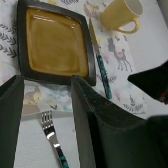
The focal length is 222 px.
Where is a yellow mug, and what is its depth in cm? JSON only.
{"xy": [121, 11], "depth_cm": 59.2}
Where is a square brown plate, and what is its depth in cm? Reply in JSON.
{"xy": [56, 43], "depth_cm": 51.5}
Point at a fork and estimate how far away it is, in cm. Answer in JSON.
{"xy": [54, 142], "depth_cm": 41.9}
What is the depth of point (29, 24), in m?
0.491
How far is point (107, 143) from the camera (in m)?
0.049
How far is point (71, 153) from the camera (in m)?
0.432
